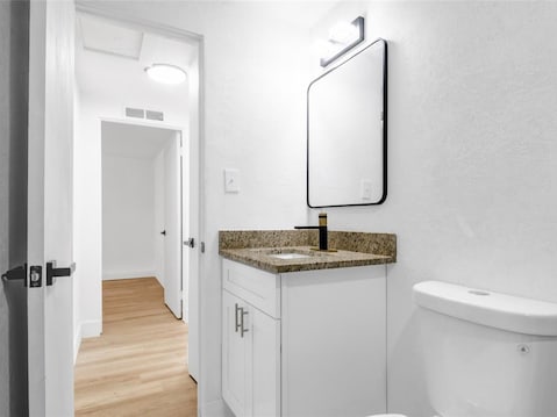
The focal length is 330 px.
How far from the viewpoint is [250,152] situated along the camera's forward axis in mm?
1855

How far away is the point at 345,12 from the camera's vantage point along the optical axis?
68.2 inches

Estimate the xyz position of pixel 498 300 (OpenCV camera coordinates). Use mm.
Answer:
(615, 257, 929)

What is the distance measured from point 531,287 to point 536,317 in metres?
0.19

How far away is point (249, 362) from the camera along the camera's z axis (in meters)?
1.43

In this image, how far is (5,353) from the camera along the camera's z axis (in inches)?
35.4

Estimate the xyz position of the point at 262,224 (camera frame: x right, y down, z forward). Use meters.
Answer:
(-0.09, 0.09, 1.89)

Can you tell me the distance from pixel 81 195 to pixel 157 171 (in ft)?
8.35

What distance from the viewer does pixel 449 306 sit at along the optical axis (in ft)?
3.13

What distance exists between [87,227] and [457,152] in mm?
2857

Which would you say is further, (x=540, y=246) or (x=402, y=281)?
(x=402, y=281)

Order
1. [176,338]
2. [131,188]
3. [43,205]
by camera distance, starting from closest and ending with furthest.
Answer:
[43,205]
[176,338]
[131,188]

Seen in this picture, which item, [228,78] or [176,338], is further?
[176,338]

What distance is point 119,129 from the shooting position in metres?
3.99

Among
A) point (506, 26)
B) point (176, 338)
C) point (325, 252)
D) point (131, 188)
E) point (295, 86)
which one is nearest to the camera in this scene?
point (506, 26)

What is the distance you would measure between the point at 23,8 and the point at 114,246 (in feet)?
17.1

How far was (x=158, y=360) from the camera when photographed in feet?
7.83

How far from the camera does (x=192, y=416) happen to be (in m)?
1.76

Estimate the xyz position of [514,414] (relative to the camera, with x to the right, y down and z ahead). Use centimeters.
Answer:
(57, 50, 81)

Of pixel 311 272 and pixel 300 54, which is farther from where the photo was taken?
pixel 300 54

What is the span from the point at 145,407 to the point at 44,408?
44.0 inches

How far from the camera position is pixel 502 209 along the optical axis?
1.02 metres

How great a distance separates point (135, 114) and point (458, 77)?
2.73 metres
